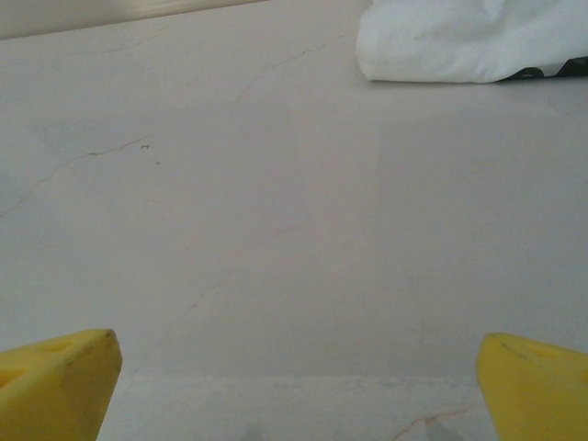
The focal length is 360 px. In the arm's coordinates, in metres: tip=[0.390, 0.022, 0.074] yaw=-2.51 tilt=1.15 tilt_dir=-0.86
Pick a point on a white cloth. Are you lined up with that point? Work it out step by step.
White cloth: pixel (411, 40)
Spot straight below the gripper: (319, 401)
Error right in the image: about 0.071 m
Error up in the image: about 0.214 m
Image right, in the arm's axes = (cos(yaw), sin(yaw)) = (cos(-2.51), sin(-2.51)) = (-0.807, -0.590)
Image up, in the arm's axes = (-sin(yaw), cos(yaw)) = (0.590, -0.807)
Move = error right * image right + error up * image up = 0.071 * (-0.807, -0.590) + 0.214 * (0.590, -0.807) = (0.069, -0.215) m
New position = tip + move = (0.390, 0.022) + (0.069, -0.215) = (0.459, -0.193) m
Length of the move = sqrt(0.069^2 + (-0.215)^2) = 0.226 m
Lined up (within 0.02 m)? 0.226 >= 0.02, so no
